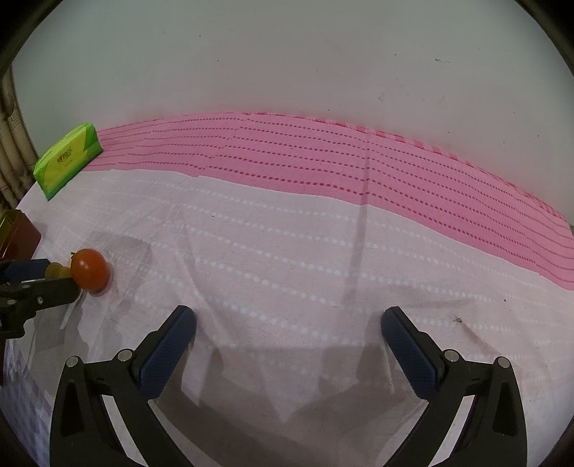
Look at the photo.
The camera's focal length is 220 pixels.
1. At what distance from the camera does pixel <306, 153> appear?
1: 42.5 cm
2: 20.4 cm
2: 20.4 cm
2. Can you tell how far pixel <128, 282> is from the camera?
1: 32.9 cm
2: 20.0 cm
3: 12.2 cm
3: 12.2 cm
3. Estimate the distance between the camera and pixel <142, 160>.
1: 12.5 cm
2: 7.3 cm
3: 21.5 cm
4: 4.3 cm
3: 21.5 cm
4. Give the depth of pixel <176, 120> relative to the camera.
1: 27.9 cm
2: 6.0 cm
3: 12.9 cm
1: 27.9 cm
5. Can you tell how far pixel <280, 302> is from the camera?
1: 11.8 cm
2: 6.6 cm
1: 11.8 cm
6. Figure out whether pixel <170, 141> or pixel <431, 250> is nearer the camera.
1: pixel <170, 141>
2: pixel <431, 250>
2: pixel <431, 250>
